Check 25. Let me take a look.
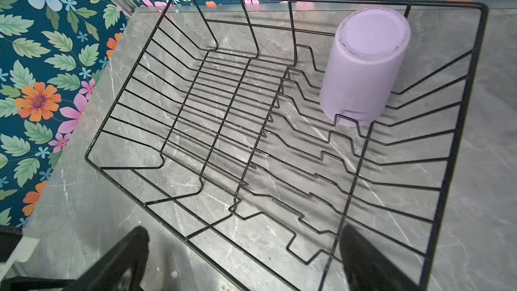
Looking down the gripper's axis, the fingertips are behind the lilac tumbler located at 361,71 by 12.6 cm.
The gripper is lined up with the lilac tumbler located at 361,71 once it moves 11.4 cm right and 4.0 cm up.
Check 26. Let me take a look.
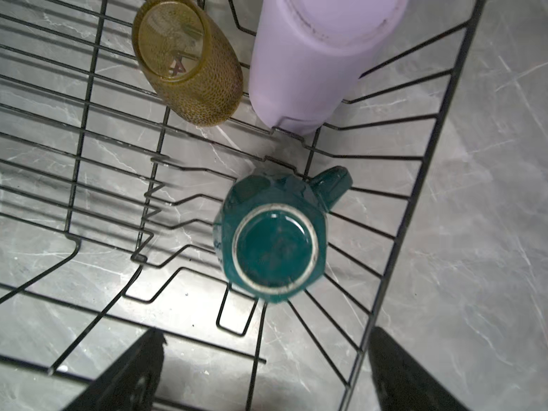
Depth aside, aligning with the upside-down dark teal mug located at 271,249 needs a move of 0.6 cm right and 1.0 cm up.
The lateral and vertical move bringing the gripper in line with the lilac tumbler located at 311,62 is 2.4 cm right and 9.3 cm up.
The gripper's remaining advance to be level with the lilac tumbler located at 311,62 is 6.2 cm.
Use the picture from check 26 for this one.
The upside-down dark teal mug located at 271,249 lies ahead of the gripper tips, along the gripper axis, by 4.2 cm.
